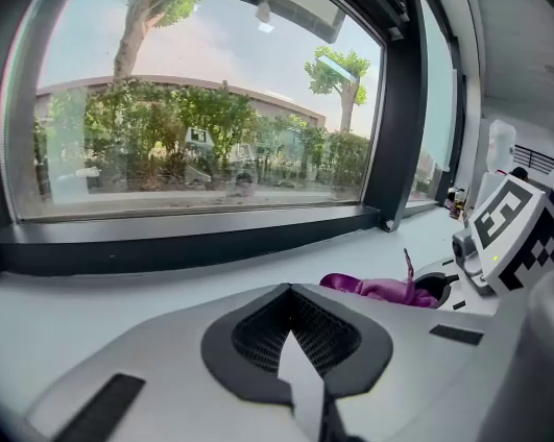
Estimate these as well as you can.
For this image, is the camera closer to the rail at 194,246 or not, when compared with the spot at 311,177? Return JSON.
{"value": true}
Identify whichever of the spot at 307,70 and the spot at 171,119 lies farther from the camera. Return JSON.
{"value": "spot at 307,70"}
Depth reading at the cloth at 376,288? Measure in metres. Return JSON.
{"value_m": 0.138}
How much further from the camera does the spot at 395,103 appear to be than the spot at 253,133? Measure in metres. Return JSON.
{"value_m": 0.048}
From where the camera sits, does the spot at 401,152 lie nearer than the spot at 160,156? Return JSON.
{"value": false}
